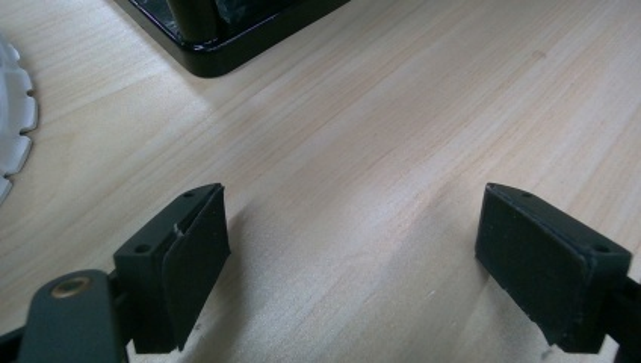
1. distance camera pixel (619, 118)
129 mm
2. distance camera pixel (287, 280)
99 mm
3. From where the camera sits, does pixel (272, 129) lie nearer than pixel (408, 265)? Return a boolean.
false
4. Estimate the true distance between pixel (118, 123) and pixel (210, 50).
46 mm
5. Compute the depth of pixel (210, 50) in camera coordinates.
129 mm
